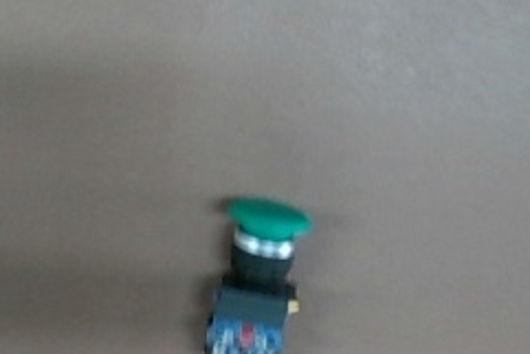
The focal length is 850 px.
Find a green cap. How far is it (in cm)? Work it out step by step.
Pixel: (269, 218)
Edge pixels: (228, 212), (310, 228)
Apparent size = sqrt((310 - 228)^2 + (228 - 212)^2) = 84 px
True size ≈ 3.7 cm
Depth = focal length * true size / apparent size = 850 * 3.7 / 84 = 37.4 cm
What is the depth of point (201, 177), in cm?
40.2
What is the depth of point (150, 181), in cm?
40.1
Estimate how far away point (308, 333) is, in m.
0.425
